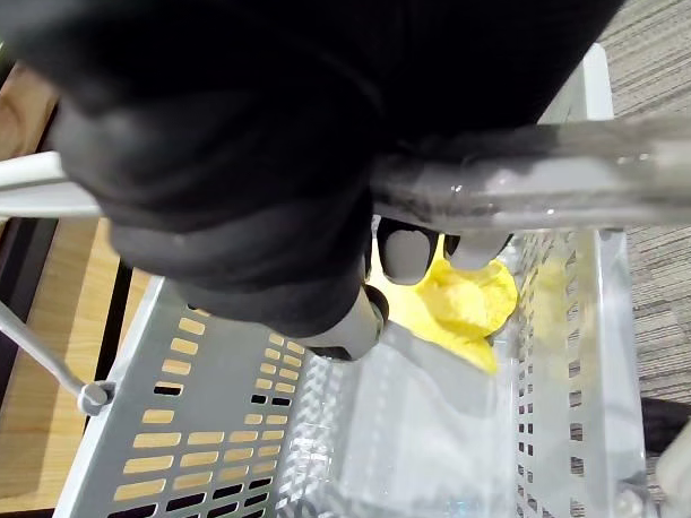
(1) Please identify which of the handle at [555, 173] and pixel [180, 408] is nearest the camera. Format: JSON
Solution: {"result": "handle at [555, 173]"}
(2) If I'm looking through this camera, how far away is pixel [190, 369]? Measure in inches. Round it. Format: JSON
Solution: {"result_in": 9}
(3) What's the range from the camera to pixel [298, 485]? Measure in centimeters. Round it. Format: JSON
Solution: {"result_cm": 31}
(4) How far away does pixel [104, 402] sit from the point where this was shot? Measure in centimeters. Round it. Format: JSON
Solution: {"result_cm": 17}
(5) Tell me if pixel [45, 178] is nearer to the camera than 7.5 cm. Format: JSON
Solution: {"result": false}
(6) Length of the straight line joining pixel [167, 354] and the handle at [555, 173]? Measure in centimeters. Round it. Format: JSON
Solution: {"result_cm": 21}
